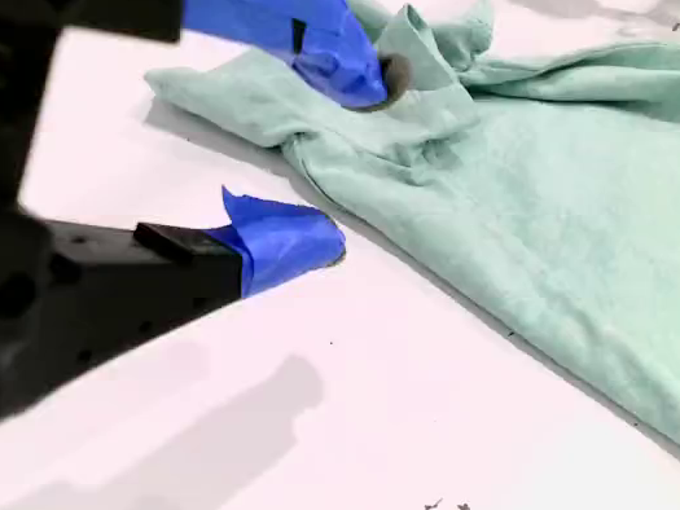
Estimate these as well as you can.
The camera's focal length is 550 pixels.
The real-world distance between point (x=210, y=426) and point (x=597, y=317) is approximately 4.3 inches.
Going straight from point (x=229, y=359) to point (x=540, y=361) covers 3.4 inches.
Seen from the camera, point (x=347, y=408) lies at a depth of 5.7 inches.
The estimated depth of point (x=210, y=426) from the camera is 5.7 inches.
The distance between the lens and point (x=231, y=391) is 6.0 inches.
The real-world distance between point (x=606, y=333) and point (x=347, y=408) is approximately 2.9 inches.
